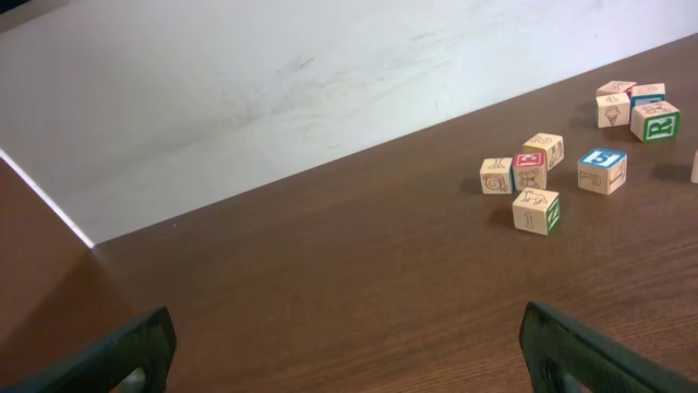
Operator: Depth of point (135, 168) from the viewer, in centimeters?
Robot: Roughly 61.5 centimeters from the viewpoint.
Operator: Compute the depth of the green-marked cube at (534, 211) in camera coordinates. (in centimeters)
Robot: Somewhere near 31.3 centimeters.
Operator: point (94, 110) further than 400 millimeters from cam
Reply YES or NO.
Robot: YES
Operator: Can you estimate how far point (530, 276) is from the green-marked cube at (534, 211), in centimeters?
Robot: Roughly 5.9 centimeters.
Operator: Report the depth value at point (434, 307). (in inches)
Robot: Somewhere near 11.8 inches.
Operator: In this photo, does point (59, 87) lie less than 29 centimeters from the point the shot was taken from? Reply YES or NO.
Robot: NO
